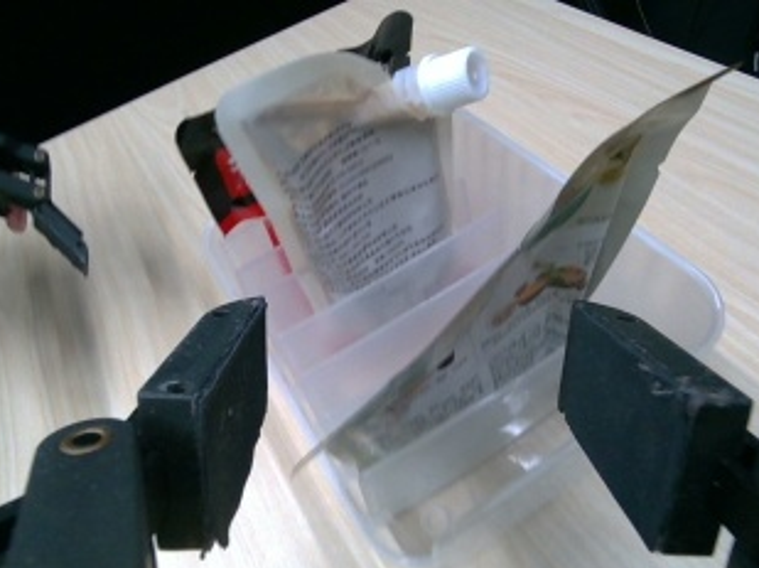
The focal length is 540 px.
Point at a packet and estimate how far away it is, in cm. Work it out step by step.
Location: (332, 129)
Opposite edges: (264, 206), (487, 87)
Size in pixels = √((487 − 264)² + (206 − 87)²) = 253 px
Actual size ≈ 8.9 cm
Distance from the camera = focal length × actual size ÷ size in pixels = 540 × 8.9 ÷ 253 = 19.0 cm
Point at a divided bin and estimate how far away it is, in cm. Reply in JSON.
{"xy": [472, 475], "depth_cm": 24.4}
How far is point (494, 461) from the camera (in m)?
0.246
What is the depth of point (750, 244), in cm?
29.6
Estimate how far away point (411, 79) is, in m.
0.183
